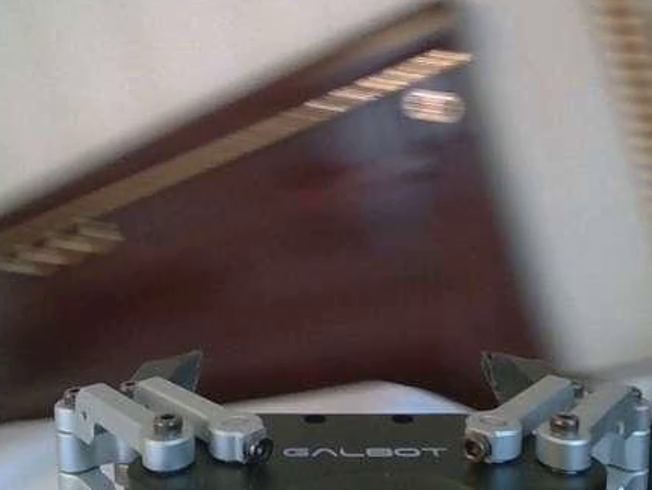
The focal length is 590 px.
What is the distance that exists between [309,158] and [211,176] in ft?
0.75

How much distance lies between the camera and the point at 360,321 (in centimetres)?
113.7

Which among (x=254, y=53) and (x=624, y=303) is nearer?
(x=624, y=303)

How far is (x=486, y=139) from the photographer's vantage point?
98.3 cm

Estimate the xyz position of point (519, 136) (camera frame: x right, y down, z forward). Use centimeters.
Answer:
(32.4, -18.2, 99.2)

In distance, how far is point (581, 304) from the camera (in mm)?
1016

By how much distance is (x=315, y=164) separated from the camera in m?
1.10

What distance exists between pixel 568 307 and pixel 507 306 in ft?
0.33

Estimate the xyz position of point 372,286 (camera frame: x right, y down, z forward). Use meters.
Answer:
(0.087, 0.077, 1.115)

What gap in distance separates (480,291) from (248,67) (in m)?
0.63

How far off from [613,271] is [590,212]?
0.10 meters

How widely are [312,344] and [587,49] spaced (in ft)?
2.36

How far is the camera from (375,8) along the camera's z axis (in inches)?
41.33

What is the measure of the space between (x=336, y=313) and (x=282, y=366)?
178 mm

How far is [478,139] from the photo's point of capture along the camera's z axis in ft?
3.22

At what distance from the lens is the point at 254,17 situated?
1154 mm

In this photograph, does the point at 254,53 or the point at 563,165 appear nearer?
the point at 563,165

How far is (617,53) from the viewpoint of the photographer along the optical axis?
0.91 meters

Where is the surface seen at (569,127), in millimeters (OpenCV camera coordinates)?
(397, -192, 964)

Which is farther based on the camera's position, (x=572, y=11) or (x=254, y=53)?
(x=254, y=53)

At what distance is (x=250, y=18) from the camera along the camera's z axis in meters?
1.16
